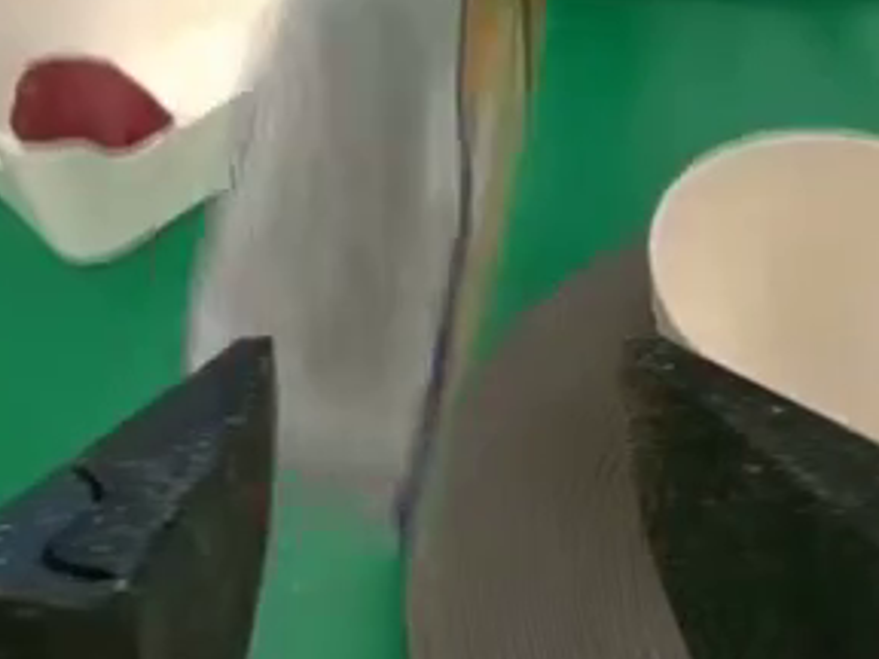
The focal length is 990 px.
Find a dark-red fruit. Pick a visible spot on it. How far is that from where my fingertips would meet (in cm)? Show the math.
Where the fingertips would meet: pixel (452, 385), depth ≈ 11.0 cm
Dark-red fruit: pixel (86, 105), depth ≈ 46.5 cm
Ahead = object depth − fingertip depth = 46.5 − 11.0 = 35.5 cm
Right of the fingertips ≈ -13.9 cm
Down from the fingertips ≈ -6.9 cm
Distance = √(ahead² + right² + down²) = √(35.5² + (-13.9)² + (-6.9)²) = 38.7 cm
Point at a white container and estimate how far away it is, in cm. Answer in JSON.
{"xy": [175, 16], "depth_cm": 57.6}
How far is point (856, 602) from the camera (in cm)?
6.5
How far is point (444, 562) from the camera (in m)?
0.364
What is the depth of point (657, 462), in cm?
9.4
